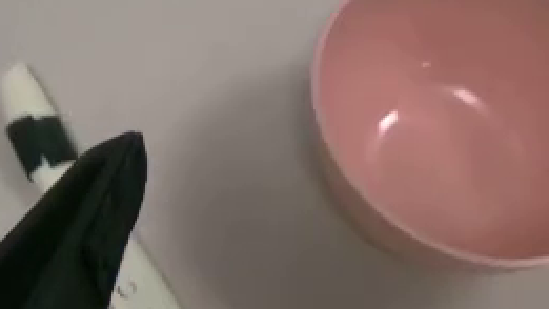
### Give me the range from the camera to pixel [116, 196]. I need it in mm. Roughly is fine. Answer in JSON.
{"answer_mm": 118}

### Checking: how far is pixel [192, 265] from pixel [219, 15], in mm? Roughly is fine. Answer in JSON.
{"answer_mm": 141}

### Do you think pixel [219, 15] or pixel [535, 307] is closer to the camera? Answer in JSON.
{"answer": "pixel [535, 307]"}

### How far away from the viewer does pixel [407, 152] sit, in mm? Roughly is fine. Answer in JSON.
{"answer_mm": 336}

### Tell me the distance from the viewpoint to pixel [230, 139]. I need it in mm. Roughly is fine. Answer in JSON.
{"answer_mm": 335}

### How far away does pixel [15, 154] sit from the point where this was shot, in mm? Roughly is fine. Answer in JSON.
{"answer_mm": 321}

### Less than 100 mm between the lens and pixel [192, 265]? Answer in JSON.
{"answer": false}

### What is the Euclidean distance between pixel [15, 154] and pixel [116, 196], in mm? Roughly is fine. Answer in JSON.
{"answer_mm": 220}

